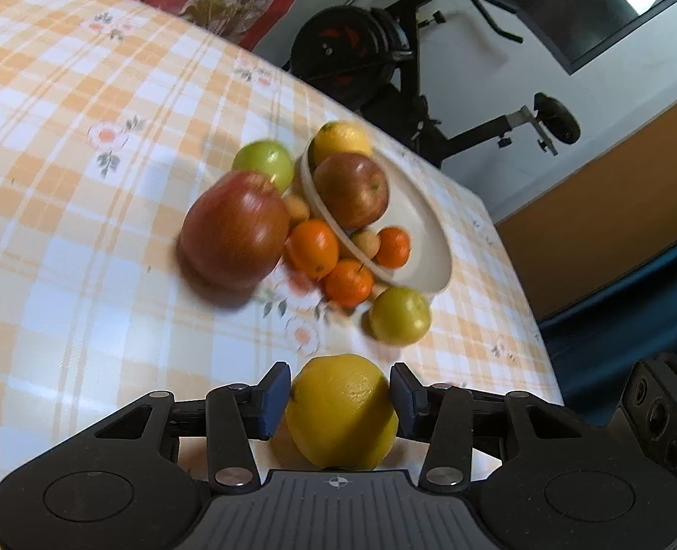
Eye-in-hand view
> I need to know: is pixel (554, 101) over 400 mm from the camera? Answer yes or no.
yes
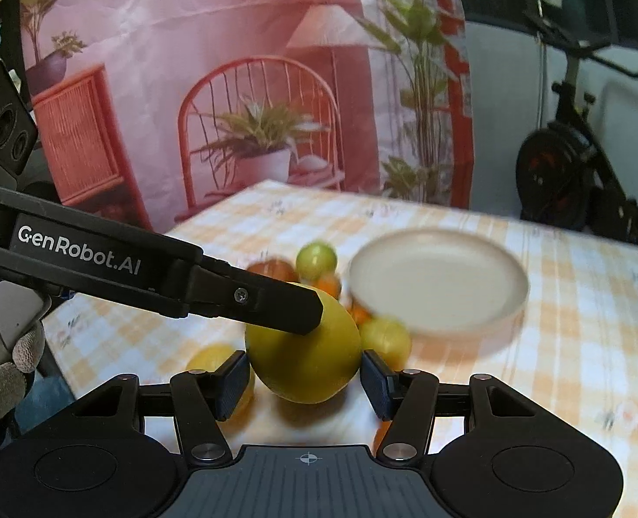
> I need to know: is pixel (318, 264) over 180 mm from the camera? Answer yes or no.
yes
